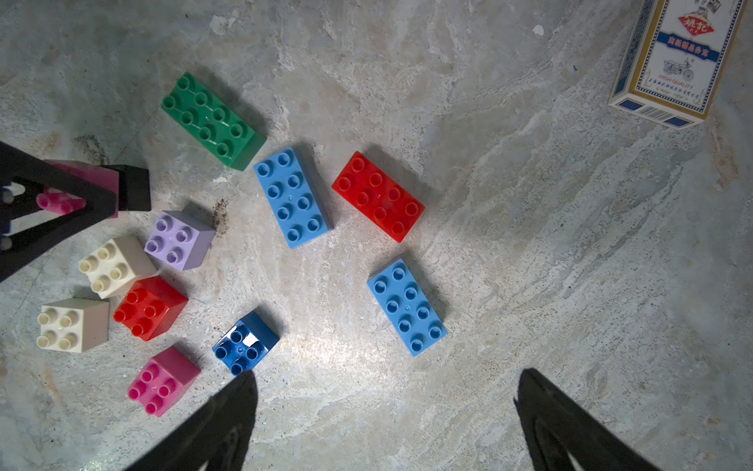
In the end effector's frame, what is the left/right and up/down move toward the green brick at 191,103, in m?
left: 0.14 metres, then up: 0.08 metres
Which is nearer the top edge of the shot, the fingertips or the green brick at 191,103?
the green brick at 191,103
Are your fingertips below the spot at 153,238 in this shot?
yes
